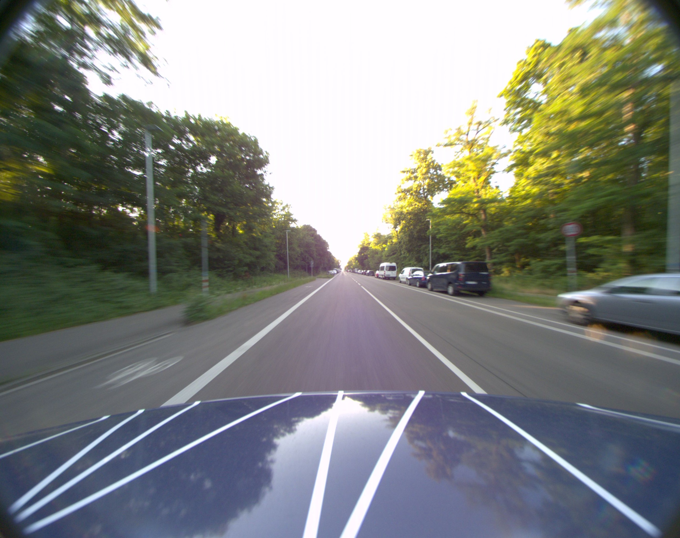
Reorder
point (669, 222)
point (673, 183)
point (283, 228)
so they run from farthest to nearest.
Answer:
point (283, 228) > point (669, 222) > point (673, 183)

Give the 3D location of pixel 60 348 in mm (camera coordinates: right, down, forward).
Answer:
(-6631, 1799, 5631)

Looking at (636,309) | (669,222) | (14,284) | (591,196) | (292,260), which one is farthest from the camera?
(292,260)

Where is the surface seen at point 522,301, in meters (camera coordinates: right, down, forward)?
(8.89, 1.48, 11.73)

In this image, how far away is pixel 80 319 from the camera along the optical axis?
7620 mm

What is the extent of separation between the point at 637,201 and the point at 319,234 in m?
62.2

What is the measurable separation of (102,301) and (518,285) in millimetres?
22550

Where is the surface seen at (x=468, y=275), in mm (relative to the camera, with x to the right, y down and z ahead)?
(6827, 189, 12839)

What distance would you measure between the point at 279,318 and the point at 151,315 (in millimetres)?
5825

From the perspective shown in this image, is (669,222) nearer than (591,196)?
Yes

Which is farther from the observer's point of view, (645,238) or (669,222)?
(645,238)

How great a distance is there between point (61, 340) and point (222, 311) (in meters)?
4.18

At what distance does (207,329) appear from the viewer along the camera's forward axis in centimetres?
743

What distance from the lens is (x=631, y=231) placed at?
11792mm

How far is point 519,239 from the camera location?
65.9ft

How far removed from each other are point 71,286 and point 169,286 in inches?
192

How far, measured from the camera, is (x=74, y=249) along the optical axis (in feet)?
43.1

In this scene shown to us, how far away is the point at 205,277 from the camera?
16849 millimetres

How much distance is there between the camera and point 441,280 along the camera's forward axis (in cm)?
1501

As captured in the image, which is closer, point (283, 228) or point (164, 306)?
point (164, 306)

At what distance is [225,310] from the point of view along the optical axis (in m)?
9.34

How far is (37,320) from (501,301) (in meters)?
17.9

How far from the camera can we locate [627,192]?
1122 centimetres
